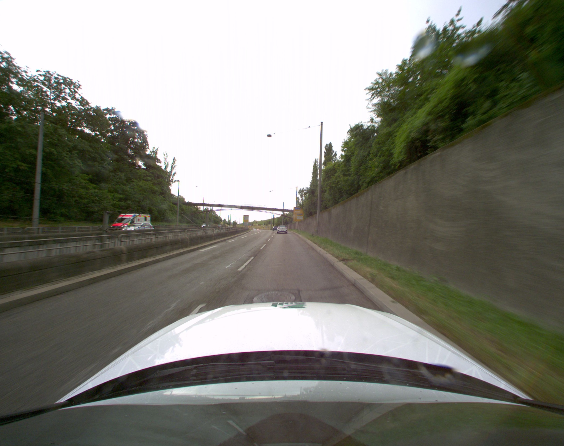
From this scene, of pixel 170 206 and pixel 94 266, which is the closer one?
pixel 94 266

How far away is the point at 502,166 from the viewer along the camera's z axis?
131 inches

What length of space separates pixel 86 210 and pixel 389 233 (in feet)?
116

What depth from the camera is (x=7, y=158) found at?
19031 millimetres

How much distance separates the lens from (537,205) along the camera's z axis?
2801 mm

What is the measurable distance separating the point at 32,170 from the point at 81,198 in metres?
6.57

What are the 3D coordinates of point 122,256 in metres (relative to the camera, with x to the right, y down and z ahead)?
(-5.70, 1.21, 7.38)

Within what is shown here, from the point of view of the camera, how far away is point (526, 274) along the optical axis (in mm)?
2829

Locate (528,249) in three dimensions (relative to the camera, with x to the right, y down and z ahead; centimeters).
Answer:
(326, 37, 284)

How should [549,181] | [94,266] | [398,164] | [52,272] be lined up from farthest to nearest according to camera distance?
[398,164]
[94,266]
[52,272]
[549,181]

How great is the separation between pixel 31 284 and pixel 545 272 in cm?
909

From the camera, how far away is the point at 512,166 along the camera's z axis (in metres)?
3.20

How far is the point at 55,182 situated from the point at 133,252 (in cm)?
2491

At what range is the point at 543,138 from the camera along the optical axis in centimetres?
281

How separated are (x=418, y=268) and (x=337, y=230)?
8490 mm

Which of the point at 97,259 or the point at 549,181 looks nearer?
the point at 549,181

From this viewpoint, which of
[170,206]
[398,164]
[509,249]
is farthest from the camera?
[170,206]

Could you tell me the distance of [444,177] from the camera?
460 centimetres

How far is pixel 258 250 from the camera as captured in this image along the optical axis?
12.2 m

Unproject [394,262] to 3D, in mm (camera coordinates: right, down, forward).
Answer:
(3201, 1178, 6231)

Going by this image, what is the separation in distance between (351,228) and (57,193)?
30064 mm

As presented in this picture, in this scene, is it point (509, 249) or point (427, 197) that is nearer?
point (509, 249)

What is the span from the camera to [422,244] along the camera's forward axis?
5.07 meters
